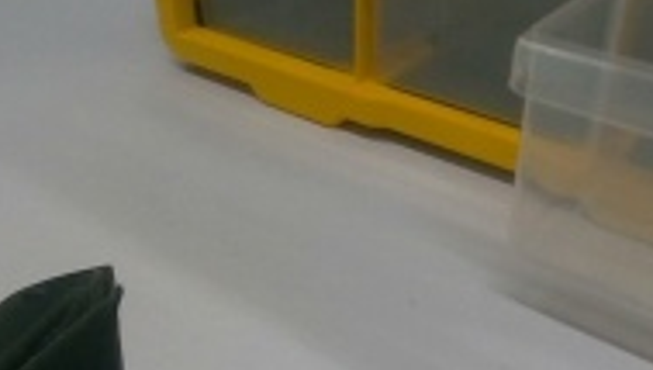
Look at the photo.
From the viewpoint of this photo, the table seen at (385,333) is 26 cm away.
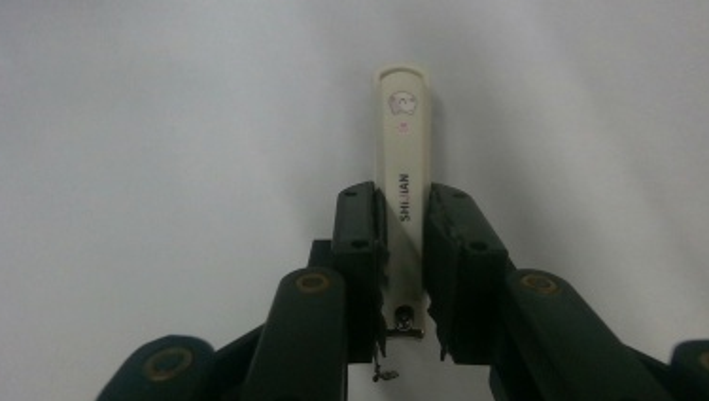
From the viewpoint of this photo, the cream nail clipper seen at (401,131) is 9 cm away.
